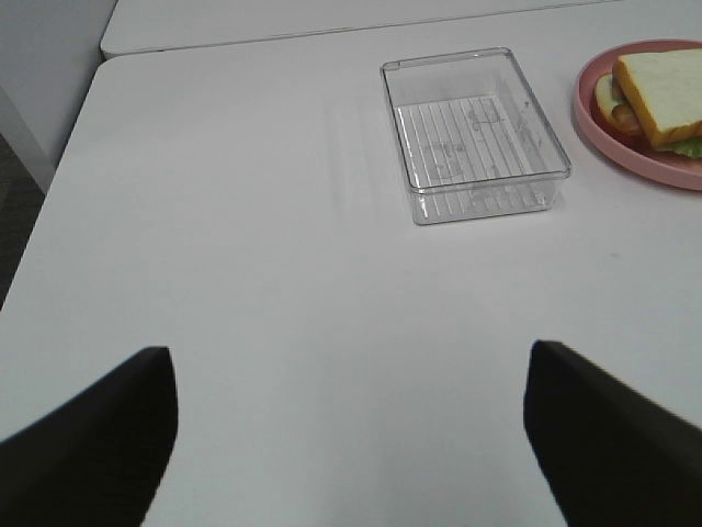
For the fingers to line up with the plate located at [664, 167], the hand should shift 27.4 centimeters to the right.
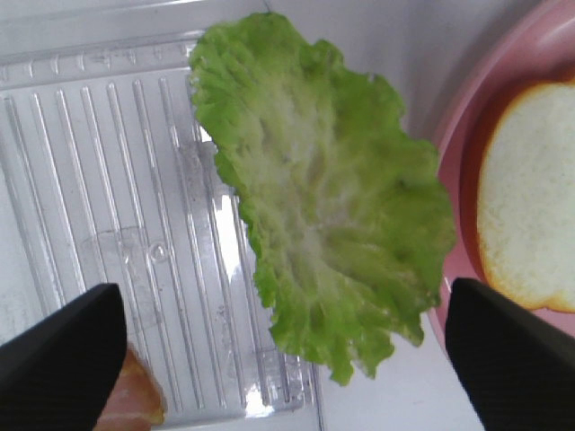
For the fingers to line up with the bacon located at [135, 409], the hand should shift 7.3 centimeters to the left.
